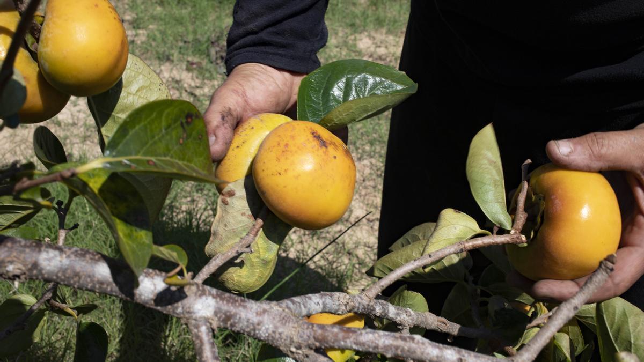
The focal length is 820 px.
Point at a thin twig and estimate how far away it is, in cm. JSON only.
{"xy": [440, 256], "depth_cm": 51.8}
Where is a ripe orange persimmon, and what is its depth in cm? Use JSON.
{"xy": [569, 225], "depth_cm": 53.2}
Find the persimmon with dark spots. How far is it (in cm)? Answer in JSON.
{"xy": [305, 175], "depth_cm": 50.0}
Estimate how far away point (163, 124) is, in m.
0.437
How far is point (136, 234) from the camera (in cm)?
42.9
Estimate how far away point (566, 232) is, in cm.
53.3
